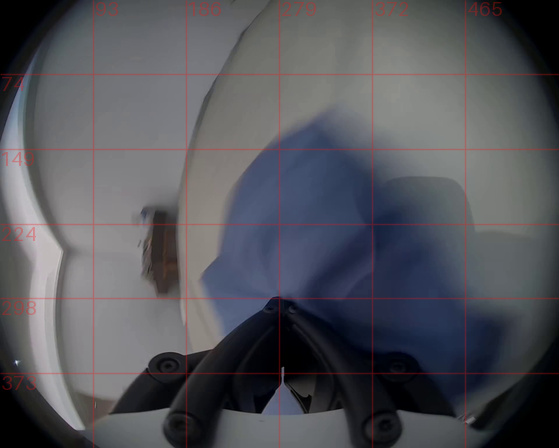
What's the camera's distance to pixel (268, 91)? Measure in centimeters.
19.1 cm
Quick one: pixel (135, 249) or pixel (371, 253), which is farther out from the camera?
pixel (135, 249)
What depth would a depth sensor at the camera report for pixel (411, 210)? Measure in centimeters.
6.5 cm
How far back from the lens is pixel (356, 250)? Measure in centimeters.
8.6 cm
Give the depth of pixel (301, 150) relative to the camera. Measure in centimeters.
12.7 cm
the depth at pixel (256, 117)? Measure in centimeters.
21.0 cm
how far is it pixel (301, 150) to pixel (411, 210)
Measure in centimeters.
9.5 cm
